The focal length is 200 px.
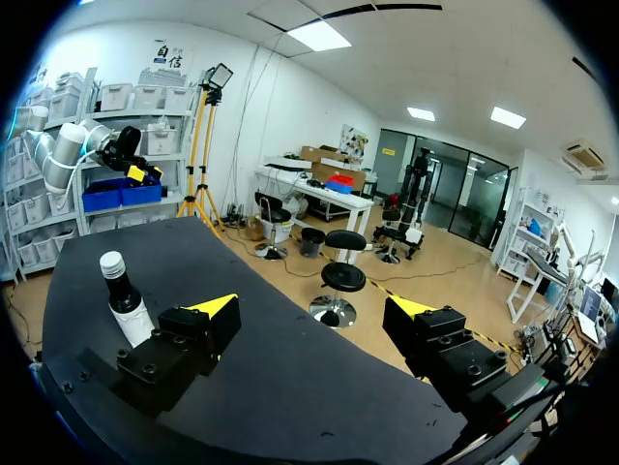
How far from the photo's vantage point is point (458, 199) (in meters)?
3.614

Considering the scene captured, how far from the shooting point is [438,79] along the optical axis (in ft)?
5.489

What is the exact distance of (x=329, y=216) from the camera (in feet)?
10.543

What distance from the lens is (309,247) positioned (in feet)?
6.831

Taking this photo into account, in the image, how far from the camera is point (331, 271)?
4.366ft

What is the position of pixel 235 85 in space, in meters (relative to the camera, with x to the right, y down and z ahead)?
(-0.937, -1.716, 1.827)

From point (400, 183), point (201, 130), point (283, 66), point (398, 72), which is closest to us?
point (201, 130)

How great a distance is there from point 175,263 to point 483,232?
16.315 feet

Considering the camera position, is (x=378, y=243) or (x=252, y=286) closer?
(x=252, y=286)

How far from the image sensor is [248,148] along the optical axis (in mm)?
2351

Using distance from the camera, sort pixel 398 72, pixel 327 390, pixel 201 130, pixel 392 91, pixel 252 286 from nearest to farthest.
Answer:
pixel 327 390, pixel 252 286, pixel 201 130, pixel 398 72, pixel 392 91

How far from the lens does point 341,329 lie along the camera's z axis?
1282mm

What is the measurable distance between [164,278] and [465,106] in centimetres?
363.7

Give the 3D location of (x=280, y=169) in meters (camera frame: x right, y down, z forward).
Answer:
(-0.381, -0.698, 2.205)

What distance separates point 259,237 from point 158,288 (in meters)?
1.865

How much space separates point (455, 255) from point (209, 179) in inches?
147.49

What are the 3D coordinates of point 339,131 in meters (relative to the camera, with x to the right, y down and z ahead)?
(0.468, -1.854, 3.458)

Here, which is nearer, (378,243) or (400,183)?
(378,243)

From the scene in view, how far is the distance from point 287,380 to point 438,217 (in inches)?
187.33

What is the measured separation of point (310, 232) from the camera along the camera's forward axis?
214.0cm

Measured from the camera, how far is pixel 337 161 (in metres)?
2.864

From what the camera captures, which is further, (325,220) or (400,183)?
(400,183)

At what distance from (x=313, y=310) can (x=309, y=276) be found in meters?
0.446
